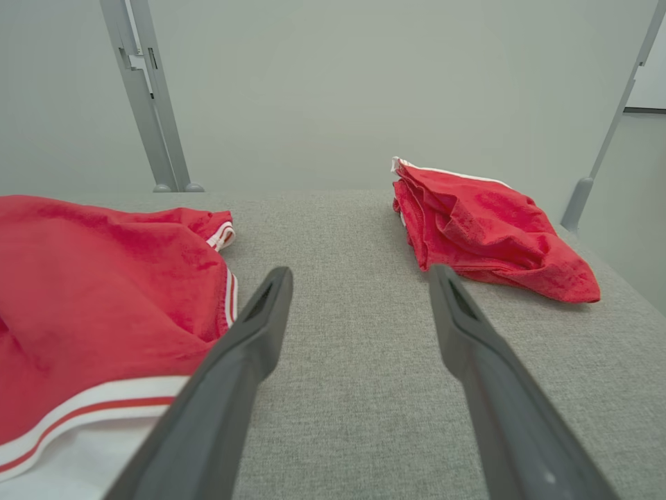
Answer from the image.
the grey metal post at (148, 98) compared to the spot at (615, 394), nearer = the spot at (615, 394)
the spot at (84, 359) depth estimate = 176 millimetres
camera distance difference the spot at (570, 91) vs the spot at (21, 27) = 104 millimetres
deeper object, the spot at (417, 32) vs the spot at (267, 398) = the spot at (417, 32)
